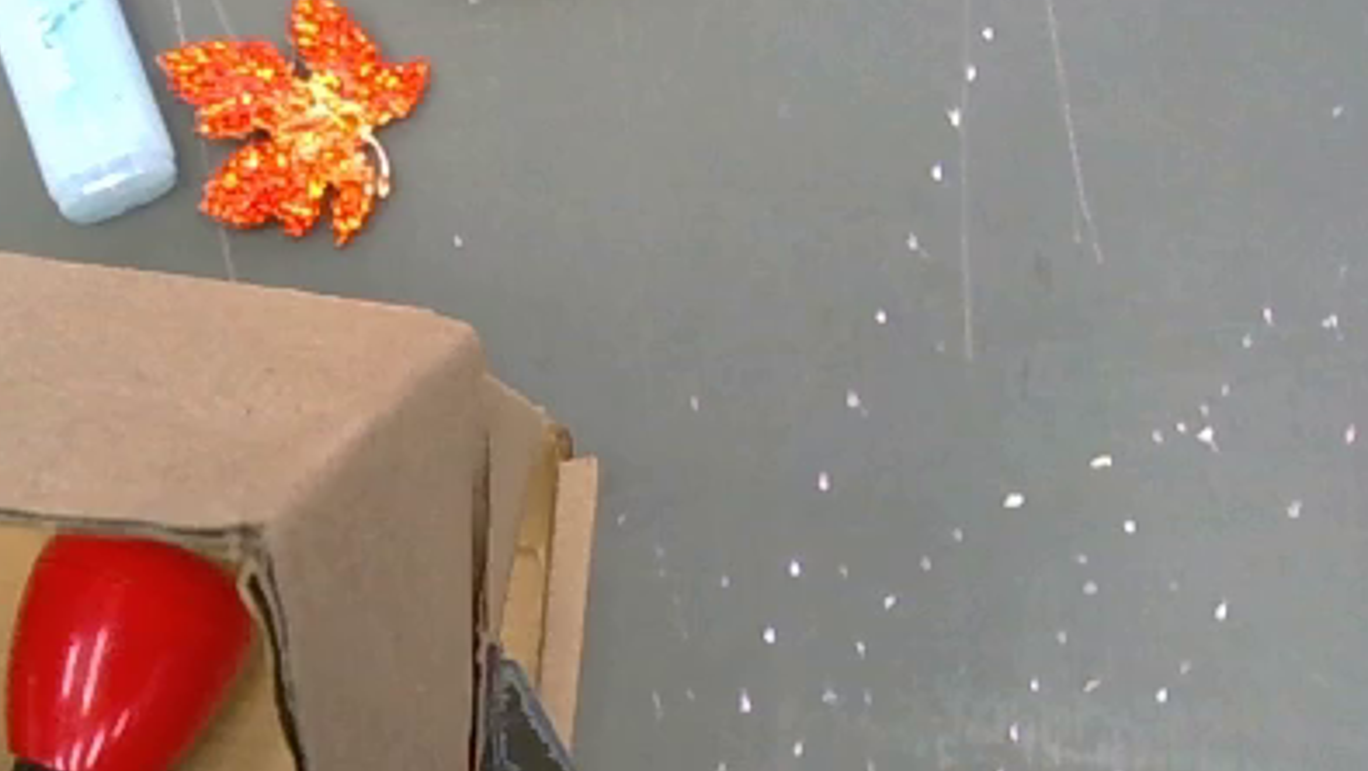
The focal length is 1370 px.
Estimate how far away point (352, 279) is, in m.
0.24
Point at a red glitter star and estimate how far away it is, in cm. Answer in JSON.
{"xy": [328, 112], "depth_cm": 24.2}
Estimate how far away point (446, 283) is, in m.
0.24
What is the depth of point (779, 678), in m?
0.22
